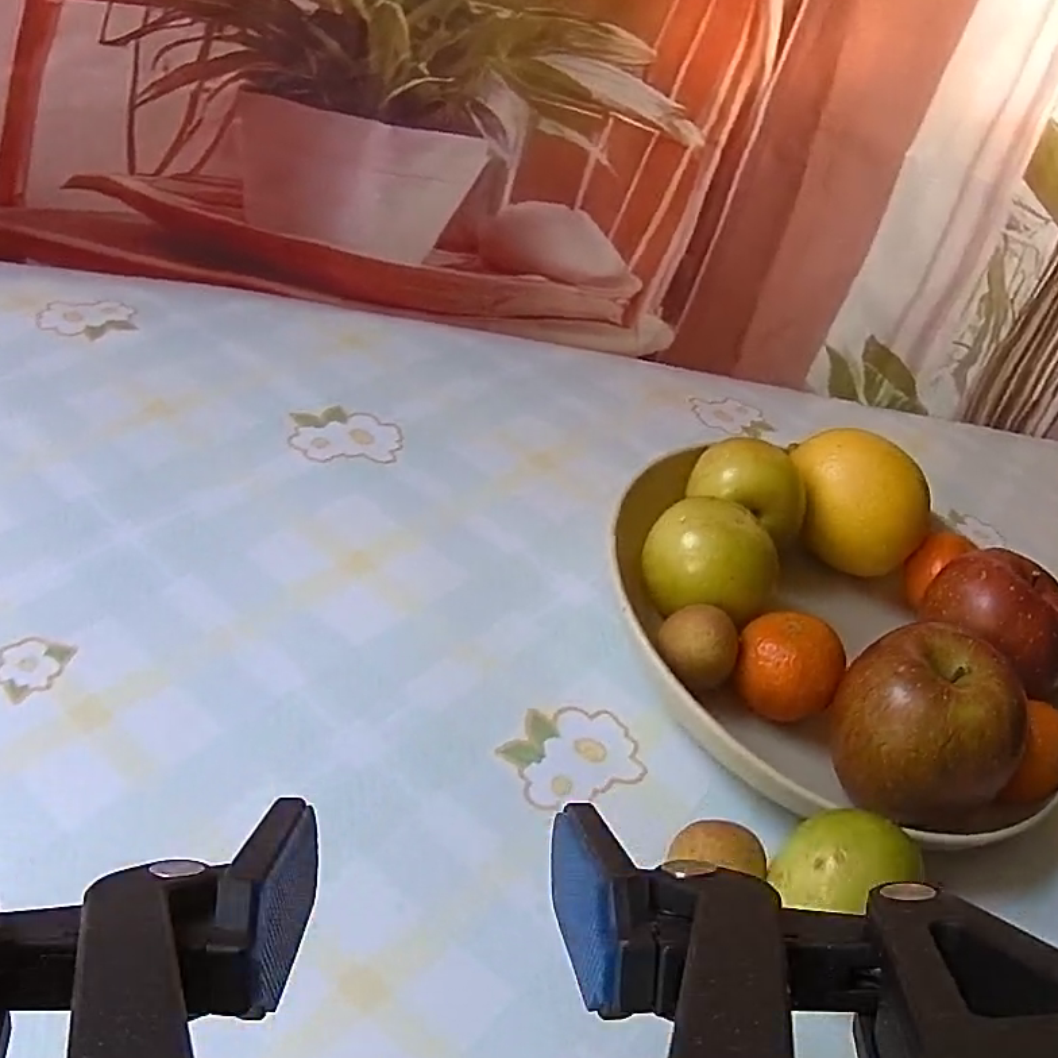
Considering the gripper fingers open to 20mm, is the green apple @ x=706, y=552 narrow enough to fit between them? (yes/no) no
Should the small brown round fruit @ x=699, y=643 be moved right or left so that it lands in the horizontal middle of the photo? left
